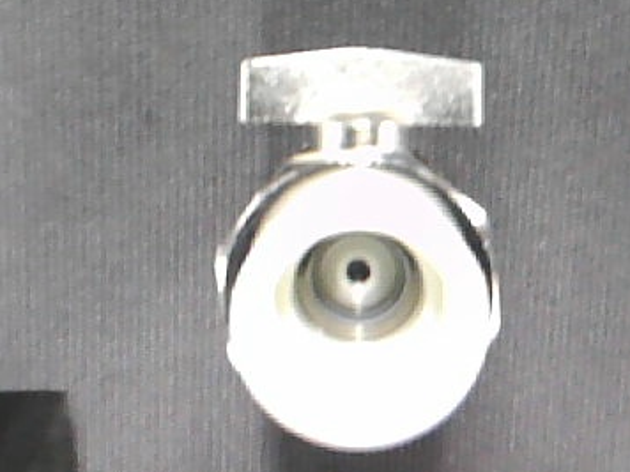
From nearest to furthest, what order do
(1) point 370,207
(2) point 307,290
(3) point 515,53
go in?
(1) point 370,207
(2) point 307,290
(3) point 515,53

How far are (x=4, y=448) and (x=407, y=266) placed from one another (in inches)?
3.39

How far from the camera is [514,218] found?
225mm

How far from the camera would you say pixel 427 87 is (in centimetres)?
16.9

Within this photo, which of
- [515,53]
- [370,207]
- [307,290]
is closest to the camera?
[370,207]

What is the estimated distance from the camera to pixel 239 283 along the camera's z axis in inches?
5.56

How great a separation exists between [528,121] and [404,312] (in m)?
0.08

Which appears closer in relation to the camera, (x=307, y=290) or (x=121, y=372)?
(x=307, y=290)

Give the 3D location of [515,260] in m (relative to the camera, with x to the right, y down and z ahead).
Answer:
(0.053, 0.007, 0.227)

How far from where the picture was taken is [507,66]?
8.56 inches

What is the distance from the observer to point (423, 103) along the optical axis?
169 millimetres

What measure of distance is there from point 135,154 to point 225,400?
70mm

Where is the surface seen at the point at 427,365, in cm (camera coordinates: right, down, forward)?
(1.9, 2.2, 14.7)

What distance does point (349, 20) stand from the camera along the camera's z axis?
217 mm

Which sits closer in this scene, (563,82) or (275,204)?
(275,204)

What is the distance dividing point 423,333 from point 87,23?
0.394 feet

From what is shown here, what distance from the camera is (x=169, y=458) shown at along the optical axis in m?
0.24

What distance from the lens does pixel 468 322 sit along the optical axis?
0.465 ft

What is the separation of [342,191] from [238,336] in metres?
0.03

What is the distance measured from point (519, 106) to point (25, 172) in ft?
0.41

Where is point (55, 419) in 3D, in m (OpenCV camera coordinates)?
(-0.031, 0.022, 0.106)

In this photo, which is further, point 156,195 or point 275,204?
point 156,195

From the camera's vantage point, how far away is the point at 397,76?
168 mm
